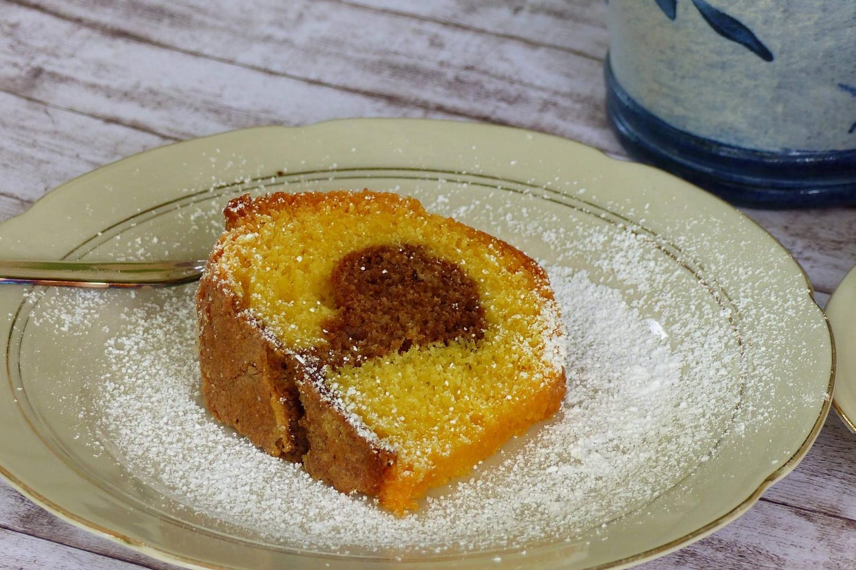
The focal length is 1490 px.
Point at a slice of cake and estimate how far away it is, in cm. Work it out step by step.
Position in the image: (374, 339)
Edges: (199, 293), (564, 390)
Size in the image = √((564 - 199)² + (390 - 293)²) = 378 px
True size ≈ 8.3 cm
Distance from the camera = focal length × true size / size in the image = 1490 × 8.3 / 378 = 32.7 cm
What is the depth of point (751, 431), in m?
0.309
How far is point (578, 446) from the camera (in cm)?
32.1
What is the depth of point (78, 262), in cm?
34.9
